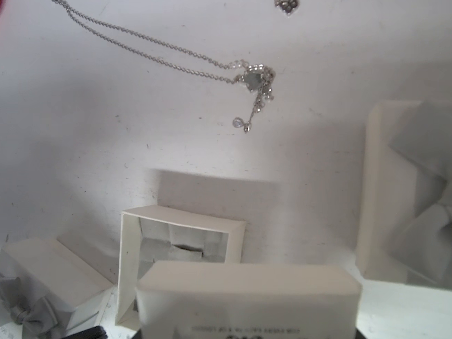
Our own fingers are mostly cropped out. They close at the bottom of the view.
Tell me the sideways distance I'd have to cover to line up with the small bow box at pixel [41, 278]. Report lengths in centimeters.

14.5 centimeters left

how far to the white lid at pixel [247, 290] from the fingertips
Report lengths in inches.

roughly 1.2 inches

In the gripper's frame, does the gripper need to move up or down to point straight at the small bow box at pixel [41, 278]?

down

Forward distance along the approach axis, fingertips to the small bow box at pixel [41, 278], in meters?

roughly 0.057 meters

